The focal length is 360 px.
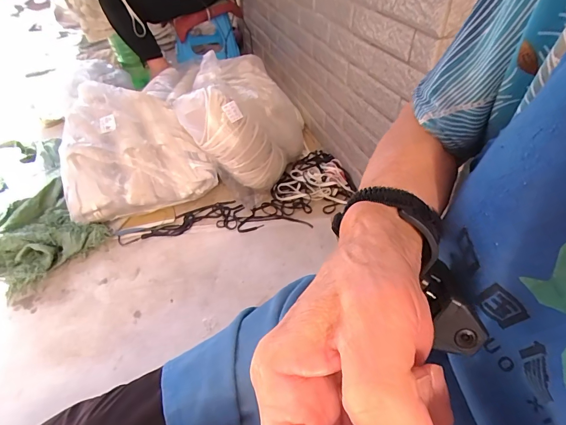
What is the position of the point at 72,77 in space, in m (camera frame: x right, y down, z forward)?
(-0.809, -0.519, 1.392)

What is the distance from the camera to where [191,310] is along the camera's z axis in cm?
80.2

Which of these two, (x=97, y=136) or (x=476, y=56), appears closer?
(x=476, y=56)

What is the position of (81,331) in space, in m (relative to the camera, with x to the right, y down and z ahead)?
(-0.437, 0.258, 0.787)

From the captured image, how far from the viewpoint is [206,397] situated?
1.037 feet

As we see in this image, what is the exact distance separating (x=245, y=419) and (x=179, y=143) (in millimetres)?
899

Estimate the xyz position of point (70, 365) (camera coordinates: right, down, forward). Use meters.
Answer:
(-0.417, 0.299, 0.710)

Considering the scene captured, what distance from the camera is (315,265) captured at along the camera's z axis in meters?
0.865

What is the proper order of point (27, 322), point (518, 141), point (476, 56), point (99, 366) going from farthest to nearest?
point (27, 322) → point (99, 366) → point (476, 56) → point (518, 141)

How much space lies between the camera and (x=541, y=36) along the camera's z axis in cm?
21.0

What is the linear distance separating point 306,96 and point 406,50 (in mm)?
645

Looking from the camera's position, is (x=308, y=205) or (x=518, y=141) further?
(x=308, y=205)

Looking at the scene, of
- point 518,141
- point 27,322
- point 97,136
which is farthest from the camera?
point 97,136

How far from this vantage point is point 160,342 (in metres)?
0.714

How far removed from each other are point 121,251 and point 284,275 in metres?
0.454

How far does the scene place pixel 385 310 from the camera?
0.380ft

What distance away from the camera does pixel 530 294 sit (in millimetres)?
200

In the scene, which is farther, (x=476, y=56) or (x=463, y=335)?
(x=476, y=56)

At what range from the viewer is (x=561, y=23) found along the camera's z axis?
20.3 cm

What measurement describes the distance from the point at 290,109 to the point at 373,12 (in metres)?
0.415

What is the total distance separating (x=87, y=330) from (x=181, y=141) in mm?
569

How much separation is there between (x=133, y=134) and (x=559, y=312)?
1.050 m

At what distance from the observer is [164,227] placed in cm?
102.6
